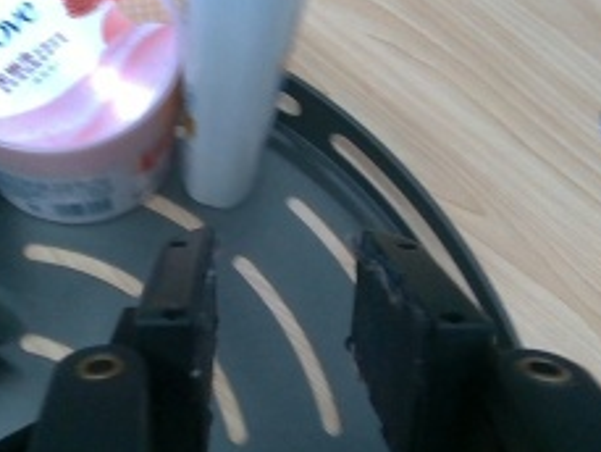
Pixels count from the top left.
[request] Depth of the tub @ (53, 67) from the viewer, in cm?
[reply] About 19.8 cm
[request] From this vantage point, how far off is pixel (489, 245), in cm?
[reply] About 29.0 cm
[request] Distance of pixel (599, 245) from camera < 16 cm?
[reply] Nope
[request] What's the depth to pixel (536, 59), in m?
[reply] About 0.341 m
